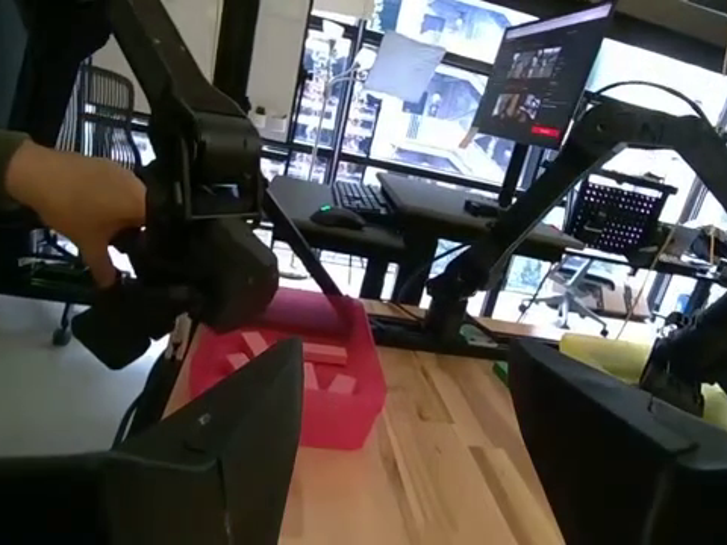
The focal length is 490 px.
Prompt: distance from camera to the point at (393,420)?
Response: 54.9 cm

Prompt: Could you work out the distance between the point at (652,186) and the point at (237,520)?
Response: 272.4 cm

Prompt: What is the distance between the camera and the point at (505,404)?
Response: 63.4 cm

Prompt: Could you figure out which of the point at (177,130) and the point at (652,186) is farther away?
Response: The point at (652,186)

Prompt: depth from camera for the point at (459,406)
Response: 61.0 cm

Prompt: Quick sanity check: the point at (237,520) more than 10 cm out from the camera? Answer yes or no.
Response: No

